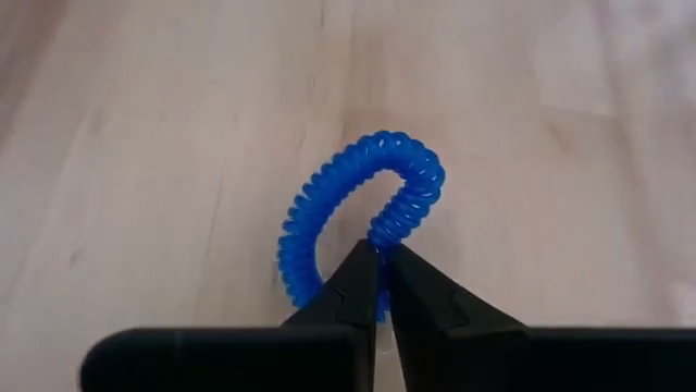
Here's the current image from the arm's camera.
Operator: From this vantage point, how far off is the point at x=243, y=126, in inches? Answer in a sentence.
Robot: From the lens, the point at x=243, y=126 is about 5.2 in away.
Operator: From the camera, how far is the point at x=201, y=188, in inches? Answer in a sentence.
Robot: From the lens, the point at x=201, y=188 is about 4.8 in away.
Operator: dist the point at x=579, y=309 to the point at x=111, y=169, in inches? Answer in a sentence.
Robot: The vector from the point at x=579, y=309 to the point at x=111, y=169 has a length of 6.9 in.
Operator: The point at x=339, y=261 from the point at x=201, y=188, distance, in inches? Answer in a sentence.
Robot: The straight-line distance between the point at x=339, y=261 and the point at x=201, y=188 is 2.1 in.
